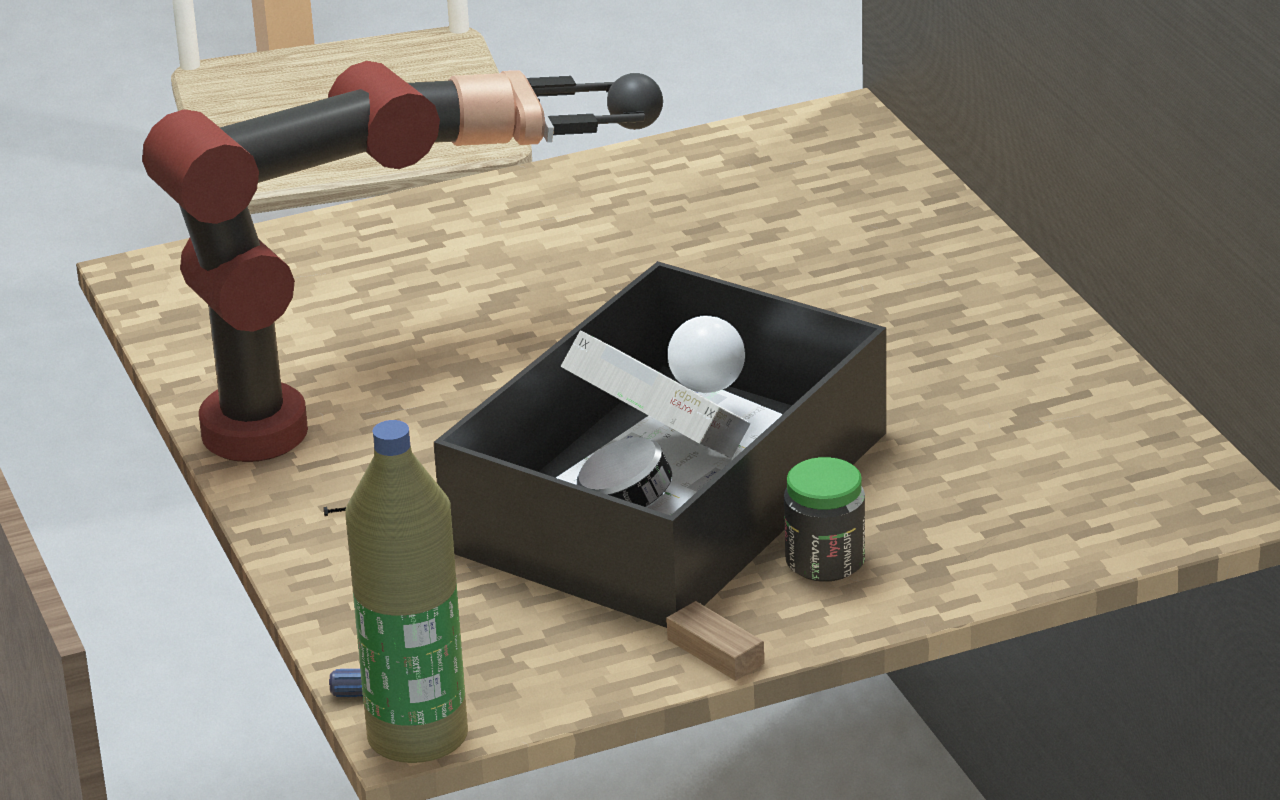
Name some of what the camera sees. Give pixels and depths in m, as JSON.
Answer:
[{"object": "bottle", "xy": [406, 604], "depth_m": 2.996}, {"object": "ball", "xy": [635, 99], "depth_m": 3.580}]

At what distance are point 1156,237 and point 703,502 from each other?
59.4cm

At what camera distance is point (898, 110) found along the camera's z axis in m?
4.047

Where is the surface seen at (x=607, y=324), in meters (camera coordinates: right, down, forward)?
(-0.032, -0.073, 3.496)

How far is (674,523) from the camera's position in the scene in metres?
3.173

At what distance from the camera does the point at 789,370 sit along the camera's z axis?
352.2cm

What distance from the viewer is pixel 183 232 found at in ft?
18.152

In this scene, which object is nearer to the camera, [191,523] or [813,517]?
[813,517]

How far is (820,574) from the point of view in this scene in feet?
10.758

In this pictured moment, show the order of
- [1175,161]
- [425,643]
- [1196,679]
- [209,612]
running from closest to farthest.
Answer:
[425,643], [1175,161], [1196,679], [209,612]

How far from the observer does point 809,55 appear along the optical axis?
5.963m

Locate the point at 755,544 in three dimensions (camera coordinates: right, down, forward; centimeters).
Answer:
(10.7, 13.3, 332.0)

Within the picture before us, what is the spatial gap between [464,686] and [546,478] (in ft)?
0.771

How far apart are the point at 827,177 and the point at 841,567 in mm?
774

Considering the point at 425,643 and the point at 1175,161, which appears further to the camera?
the point at 1175,161

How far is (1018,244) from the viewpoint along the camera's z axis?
149.66 inches

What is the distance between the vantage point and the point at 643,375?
334.1 centimetres

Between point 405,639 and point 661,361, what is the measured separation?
0.676 meters
